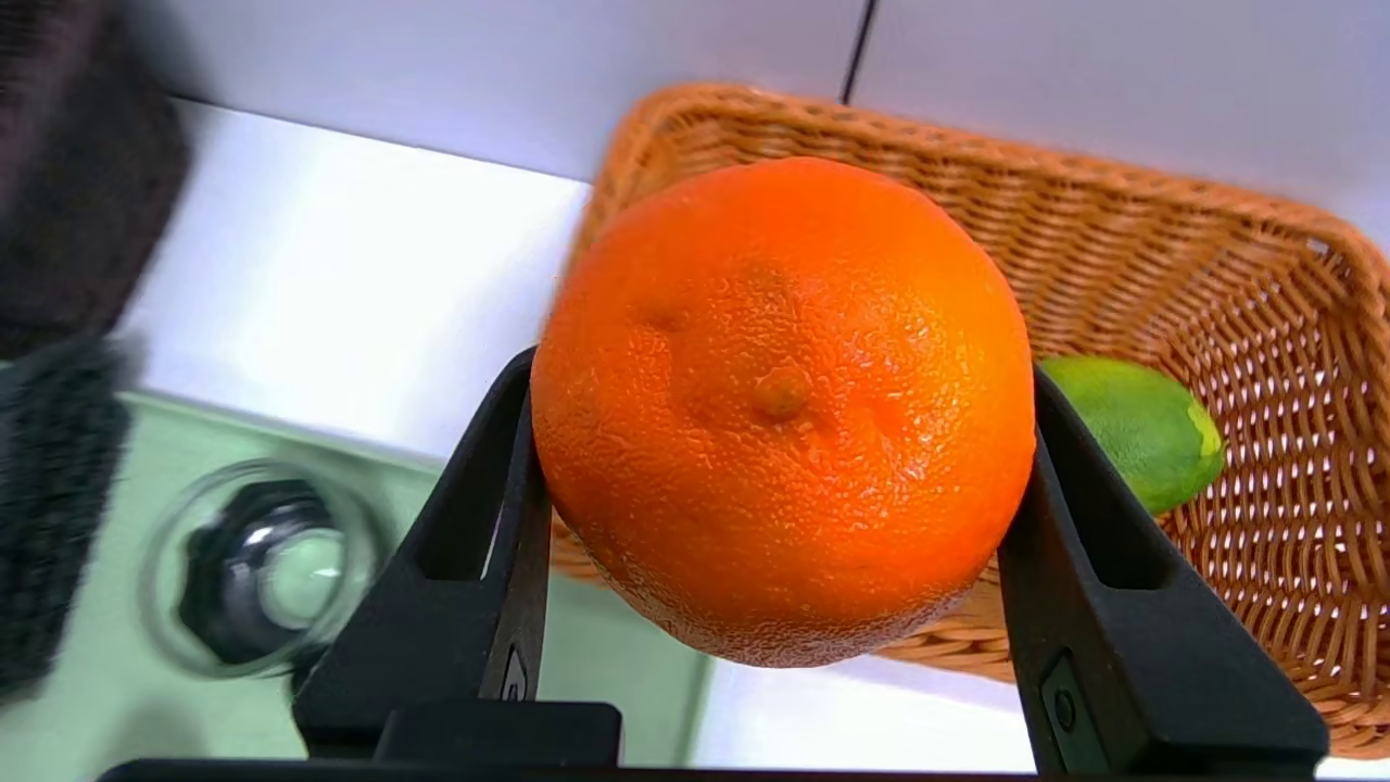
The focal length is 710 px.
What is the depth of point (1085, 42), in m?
0.238
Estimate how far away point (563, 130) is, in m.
0.349
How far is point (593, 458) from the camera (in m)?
0.090
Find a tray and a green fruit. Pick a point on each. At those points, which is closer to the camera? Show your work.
Tray: pixel (88, 717), depth ≈ 27.7 cm
Green fruit: pixel (1140, 428), depth ≈ 24.8 cm
Comparison: 24.8 < 27.7
Closer to the camera: green fruit
